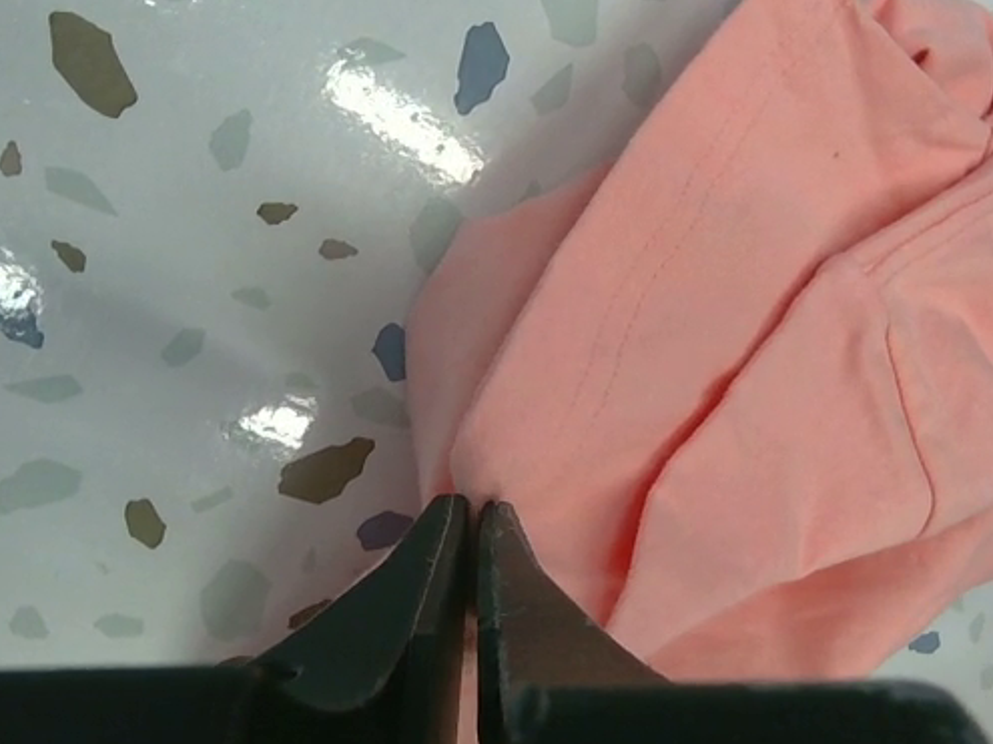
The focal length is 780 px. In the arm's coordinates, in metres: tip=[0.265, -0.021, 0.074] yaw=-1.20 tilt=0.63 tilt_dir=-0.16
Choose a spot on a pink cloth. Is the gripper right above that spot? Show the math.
Pink cloth: at (791, 378)
Where the gripper would land: (412, 427)
Gap right in the picture ≈ 0.119 m
Gap up in the picture ≈ -0.001 m
Picture right, in the arm's axes = (cos(yaw), sin(yaw)) = (cos(-1.20), sin(-1.20)) = (0.362, -0.932)
Picture up, in the arm's axes = (-sin(yaw), cos(yaw)) = (0.932, 0.362)
Move = gap right * picture right + gap up * picture up = 0.119 * (0.362, -0.932) + (-0.001) * (0.932, 0.362) = (0.042, -0.111) m
New position = tip + move = (0.265, -0.021) + (0.042, -0.111) = (0.307, -0.132) m
Distance to move = sqrt(0.042^2 + (-0.111)^2) = 0.119 m
Lined up (within 0.02 m)? 0.119 >= 0.02, so no
